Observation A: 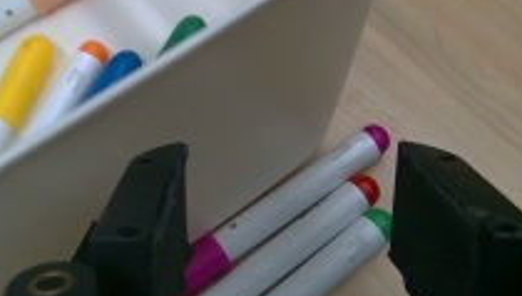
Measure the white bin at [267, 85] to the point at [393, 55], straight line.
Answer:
My estimate is 152 millimeters.
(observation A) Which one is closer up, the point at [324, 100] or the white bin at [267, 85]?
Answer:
The white bin at [267, 85] is closer to the camera.
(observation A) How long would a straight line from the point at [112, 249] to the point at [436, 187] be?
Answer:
It's about 50 millimeters.
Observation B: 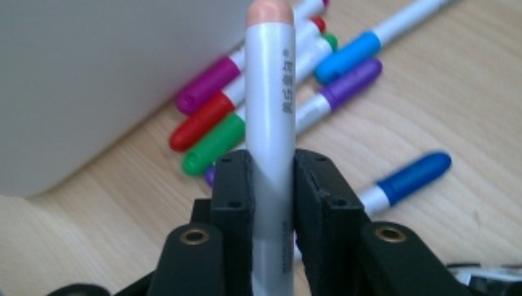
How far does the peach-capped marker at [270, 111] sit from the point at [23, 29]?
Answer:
Estimated: 94 millimeters.
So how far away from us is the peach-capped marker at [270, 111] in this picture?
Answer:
Maybe 107 millimeters.
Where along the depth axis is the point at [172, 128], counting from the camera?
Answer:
Its depth is about 227 millimeters.
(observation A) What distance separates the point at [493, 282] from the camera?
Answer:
Its depth is about 74 millimeters.
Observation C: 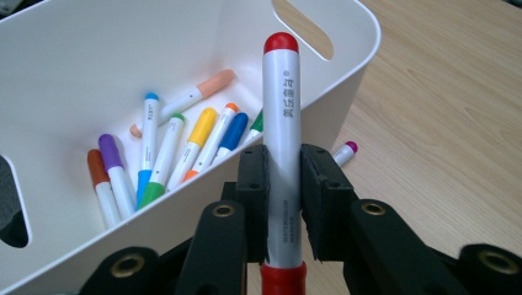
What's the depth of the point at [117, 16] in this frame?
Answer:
222 millimeters from the camera.
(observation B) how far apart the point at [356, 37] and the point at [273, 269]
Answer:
My estimate is 196 millimeters.
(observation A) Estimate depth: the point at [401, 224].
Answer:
Looks like 100 millimeters.
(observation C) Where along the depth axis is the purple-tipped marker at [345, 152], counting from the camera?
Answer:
The purple-tipped marker at [345, 152] sits about 262 millimeters away.
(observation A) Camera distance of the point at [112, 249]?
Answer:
I'd estimate 71 millimeters.
